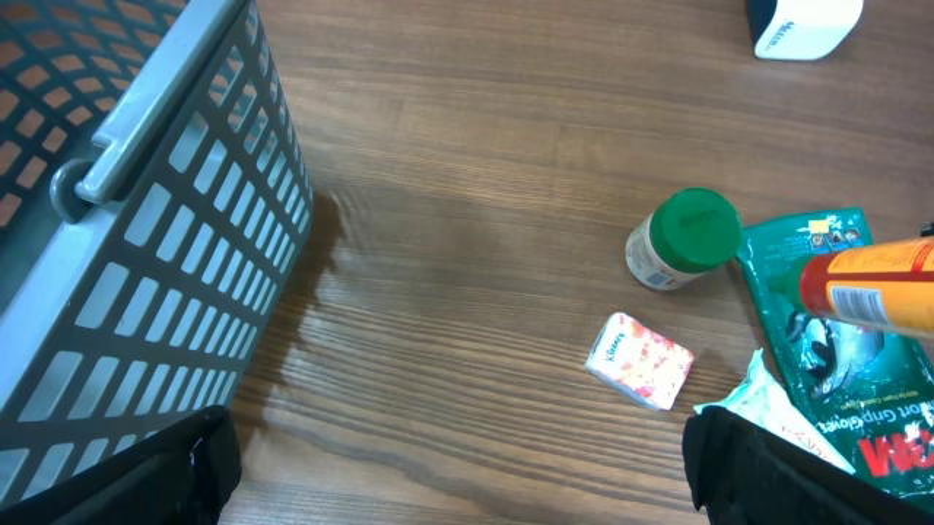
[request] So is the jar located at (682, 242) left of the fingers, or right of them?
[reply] Right.
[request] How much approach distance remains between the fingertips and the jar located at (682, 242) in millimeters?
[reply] About 268 mm.
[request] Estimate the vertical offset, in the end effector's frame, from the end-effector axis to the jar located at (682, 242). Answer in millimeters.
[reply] Down: 76 mm.
